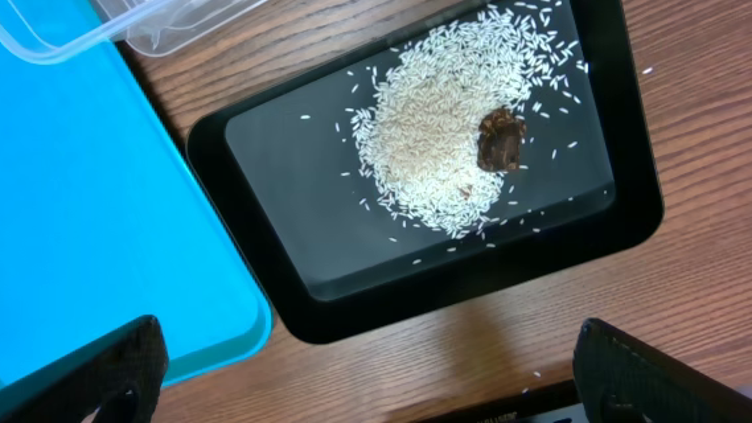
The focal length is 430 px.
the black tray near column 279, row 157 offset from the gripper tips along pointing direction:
0.220m
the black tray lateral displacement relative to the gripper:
Left 0.066m
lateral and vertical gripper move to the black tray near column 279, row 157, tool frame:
Left 0.066m, down 0.042m
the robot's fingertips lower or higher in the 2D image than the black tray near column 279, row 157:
Lower
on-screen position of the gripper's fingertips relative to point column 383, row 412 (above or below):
Above
